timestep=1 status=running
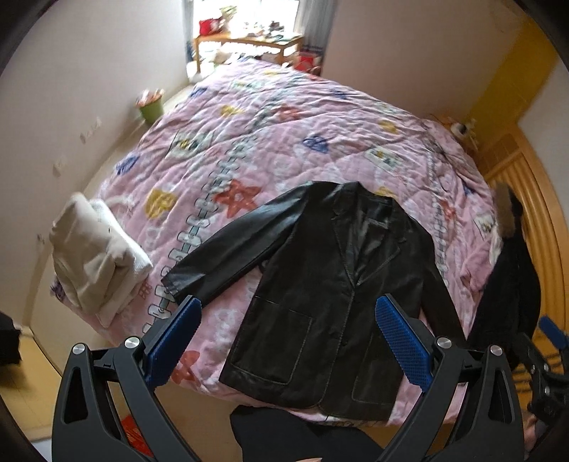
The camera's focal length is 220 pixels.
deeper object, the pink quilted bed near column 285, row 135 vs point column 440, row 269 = pink quilted bed near column 285, row 135
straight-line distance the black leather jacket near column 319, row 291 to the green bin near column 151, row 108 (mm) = 1949
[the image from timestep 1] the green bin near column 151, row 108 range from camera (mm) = 1394
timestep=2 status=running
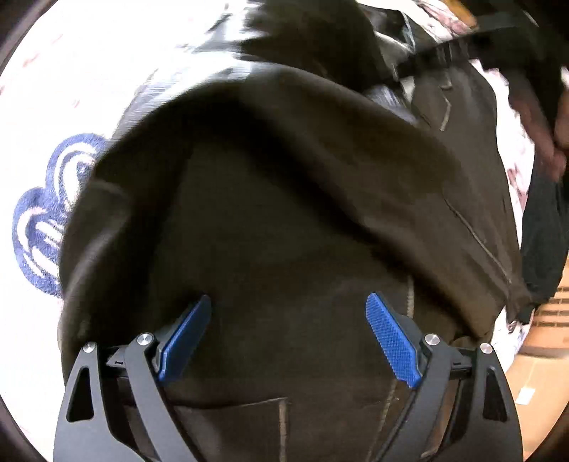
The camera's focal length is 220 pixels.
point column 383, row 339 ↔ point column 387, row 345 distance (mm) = 5
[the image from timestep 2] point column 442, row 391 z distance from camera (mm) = 40
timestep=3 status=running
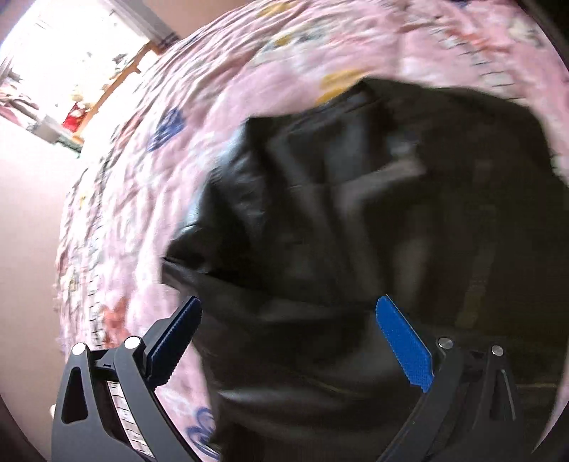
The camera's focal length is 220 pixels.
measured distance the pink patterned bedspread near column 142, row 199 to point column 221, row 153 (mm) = 204
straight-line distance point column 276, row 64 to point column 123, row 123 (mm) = 581
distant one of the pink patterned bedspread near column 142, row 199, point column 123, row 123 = point column 123, row 123
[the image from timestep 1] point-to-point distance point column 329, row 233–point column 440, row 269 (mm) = 504
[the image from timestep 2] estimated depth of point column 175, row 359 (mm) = 67
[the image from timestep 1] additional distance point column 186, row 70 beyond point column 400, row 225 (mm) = 1119
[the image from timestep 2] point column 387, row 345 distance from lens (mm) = 85
